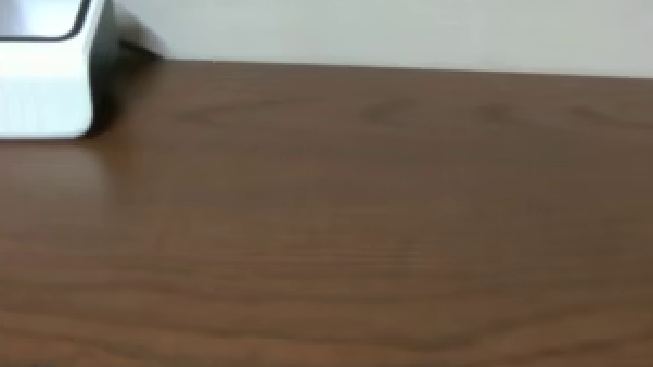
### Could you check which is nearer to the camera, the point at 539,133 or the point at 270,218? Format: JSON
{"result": "point at 270,218"}

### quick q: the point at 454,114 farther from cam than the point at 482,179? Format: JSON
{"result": true}

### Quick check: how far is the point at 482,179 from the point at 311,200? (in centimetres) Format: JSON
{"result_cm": 11.3}

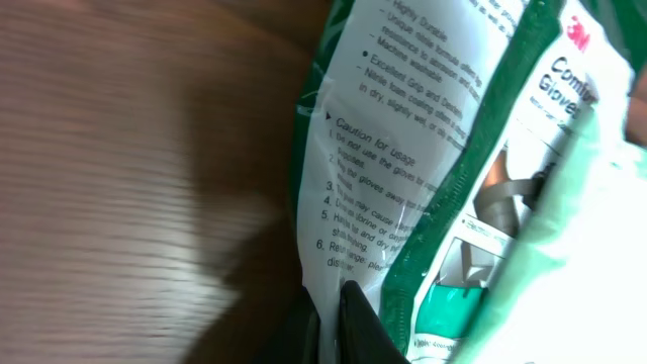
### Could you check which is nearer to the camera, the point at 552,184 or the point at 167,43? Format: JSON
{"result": "point at 167,43"}

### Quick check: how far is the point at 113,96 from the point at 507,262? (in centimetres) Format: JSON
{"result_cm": 16.6}

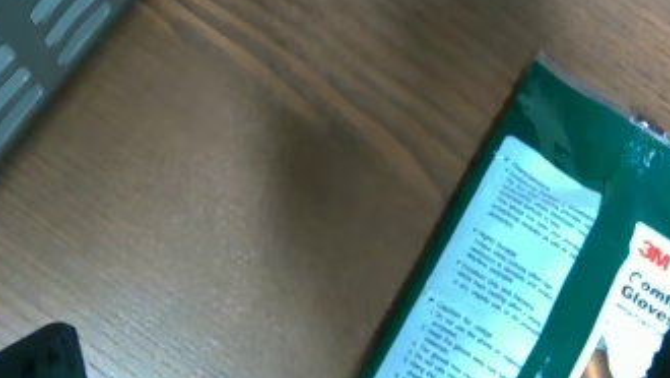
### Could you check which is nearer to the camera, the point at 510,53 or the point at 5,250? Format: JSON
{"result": "point at 5,250"}

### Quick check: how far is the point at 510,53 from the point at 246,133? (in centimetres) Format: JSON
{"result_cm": 12.9}

